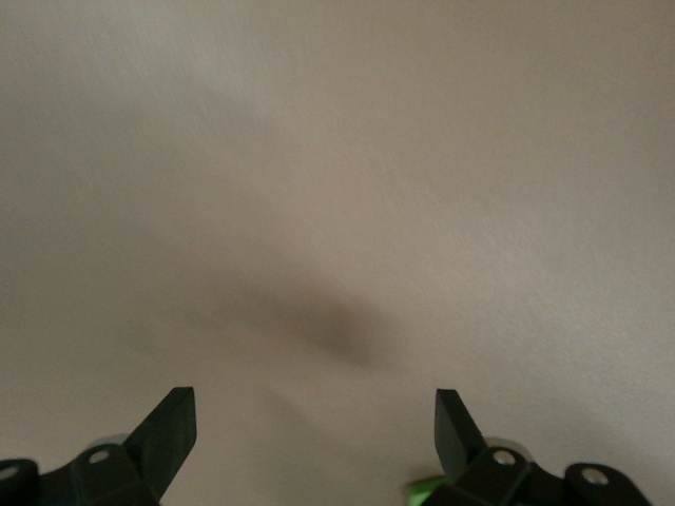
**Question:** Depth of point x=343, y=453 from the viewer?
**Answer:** 7.8 in.

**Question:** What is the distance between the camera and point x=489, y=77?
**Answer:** 7.0 in.

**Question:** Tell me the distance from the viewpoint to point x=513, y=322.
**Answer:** 7.5 in.

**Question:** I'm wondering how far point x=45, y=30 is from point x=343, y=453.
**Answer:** 9.1 in.

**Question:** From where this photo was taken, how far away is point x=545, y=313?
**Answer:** 7.5 in.

